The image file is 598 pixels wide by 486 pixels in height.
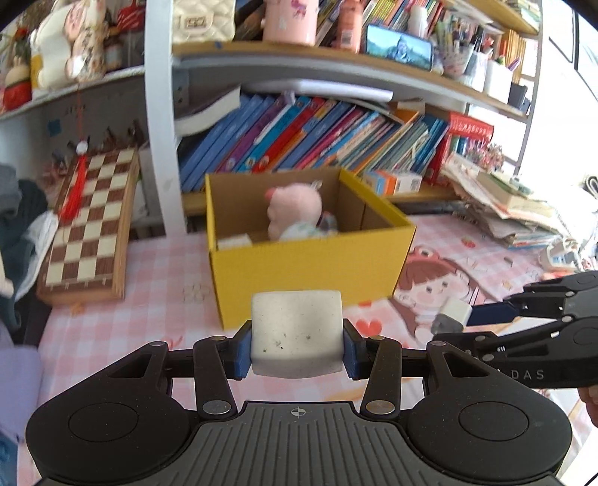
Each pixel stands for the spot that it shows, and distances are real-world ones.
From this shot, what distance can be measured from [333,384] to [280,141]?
0.440 metres

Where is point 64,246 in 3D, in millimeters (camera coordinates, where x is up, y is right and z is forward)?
(17, -348, 302)

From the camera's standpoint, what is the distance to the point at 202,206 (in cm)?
48.0

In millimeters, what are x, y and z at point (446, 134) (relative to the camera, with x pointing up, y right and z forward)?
(322, 379, 600)

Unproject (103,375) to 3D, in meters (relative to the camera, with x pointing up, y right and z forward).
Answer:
(-0.036, -0.060, 0.064)

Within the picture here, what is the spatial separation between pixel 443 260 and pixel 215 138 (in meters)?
0.483

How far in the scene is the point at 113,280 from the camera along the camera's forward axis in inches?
11.94

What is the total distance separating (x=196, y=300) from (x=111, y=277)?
121 mm

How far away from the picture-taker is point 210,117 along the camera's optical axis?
16.07 inches

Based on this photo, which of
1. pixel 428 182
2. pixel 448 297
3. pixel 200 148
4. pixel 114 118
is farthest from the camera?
pixel 428 182

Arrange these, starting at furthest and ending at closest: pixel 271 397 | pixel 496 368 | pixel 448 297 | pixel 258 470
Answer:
pixel 448 297, pixel 271 397, pixel 496 368, pixel 258 470

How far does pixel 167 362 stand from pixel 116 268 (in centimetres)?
30.6

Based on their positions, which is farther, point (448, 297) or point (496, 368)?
point (448, 297)

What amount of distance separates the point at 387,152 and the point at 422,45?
0.880 ft

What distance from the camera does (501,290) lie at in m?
0.407

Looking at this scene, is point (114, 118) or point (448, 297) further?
point (114, 118)

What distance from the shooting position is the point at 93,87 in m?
0.460

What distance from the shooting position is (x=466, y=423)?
0.157ft

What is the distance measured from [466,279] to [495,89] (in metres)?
0.484

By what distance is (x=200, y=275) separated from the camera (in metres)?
0.391

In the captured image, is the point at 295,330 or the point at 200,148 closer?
the point at 295,330

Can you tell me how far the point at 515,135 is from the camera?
1.973 feet

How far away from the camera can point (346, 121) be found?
52.0cm
